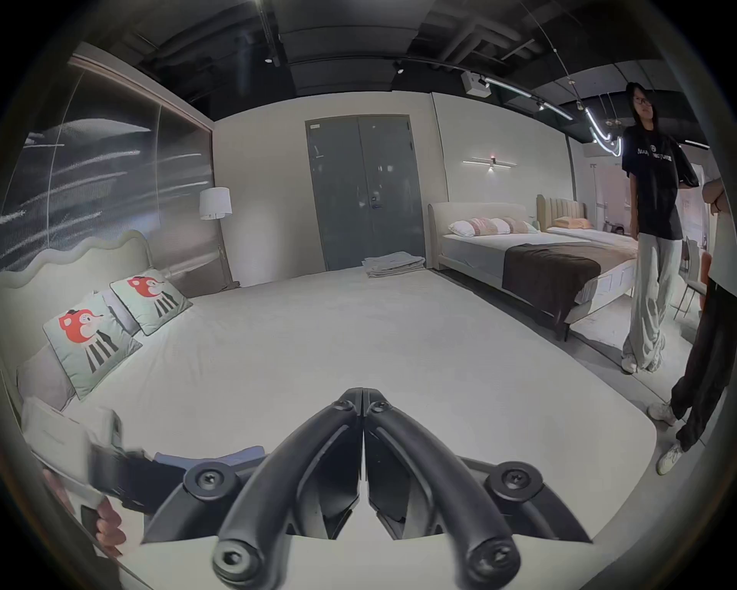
the surface at (283,308) → the surface at (364,345) length:
0.460m
range offset the surface at (242,155) behind the surface at (402,288):
1.353m
true distance the surface at (508,148) to the surface at (402,288):
3.807m
sensor-to-surface at (305,216) distance:
2.653m
